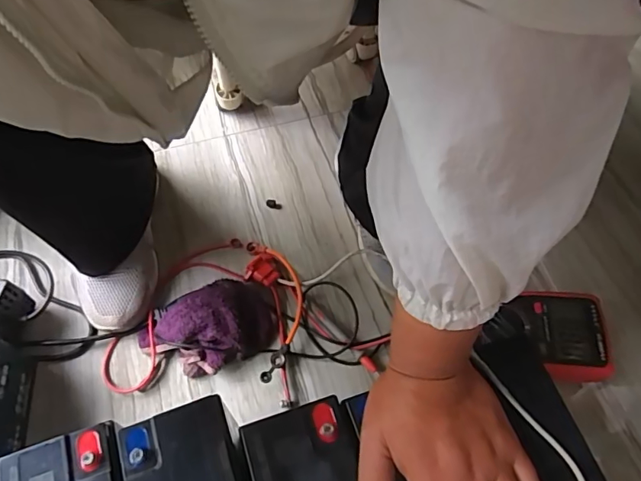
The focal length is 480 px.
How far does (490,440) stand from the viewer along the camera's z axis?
308 mm

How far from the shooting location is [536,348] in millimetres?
506

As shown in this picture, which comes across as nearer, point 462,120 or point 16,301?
point 462,120

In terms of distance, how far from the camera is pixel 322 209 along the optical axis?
2.115 feet

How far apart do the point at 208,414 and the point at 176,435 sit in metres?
0.025

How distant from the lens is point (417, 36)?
7.74 inches

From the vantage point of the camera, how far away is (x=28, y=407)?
503 mm

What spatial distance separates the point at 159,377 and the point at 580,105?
1.569ft

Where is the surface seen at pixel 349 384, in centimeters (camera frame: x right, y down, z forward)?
(3.1, 15.7, 52.7)

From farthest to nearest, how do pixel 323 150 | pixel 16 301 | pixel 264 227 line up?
pixel 323 150 > pixel 264 227 > pixel 16 301

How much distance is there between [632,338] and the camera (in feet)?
1.842

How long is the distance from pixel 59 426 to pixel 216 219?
0.291 m

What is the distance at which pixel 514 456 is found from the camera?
31.0 centimetres

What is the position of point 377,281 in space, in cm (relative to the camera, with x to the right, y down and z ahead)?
(6.9, 5.0, 58.8)

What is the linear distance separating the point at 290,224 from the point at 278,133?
0.159m

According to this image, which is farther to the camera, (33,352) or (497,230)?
(33,352)

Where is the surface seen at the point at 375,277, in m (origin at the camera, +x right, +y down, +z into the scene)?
(0.067, 0.045, 0.586)

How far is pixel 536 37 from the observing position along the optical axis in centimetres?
17.7

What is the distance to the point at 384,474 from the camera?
304mm

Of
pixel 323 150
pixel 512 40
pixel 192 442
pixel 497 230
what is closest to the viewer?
pixel 512 40

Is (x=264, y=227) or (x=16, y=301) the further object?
(x=264, y=227)

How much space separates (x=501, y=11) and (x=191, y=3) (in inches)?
5.38

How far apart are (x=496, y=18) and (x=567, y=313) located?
436mm
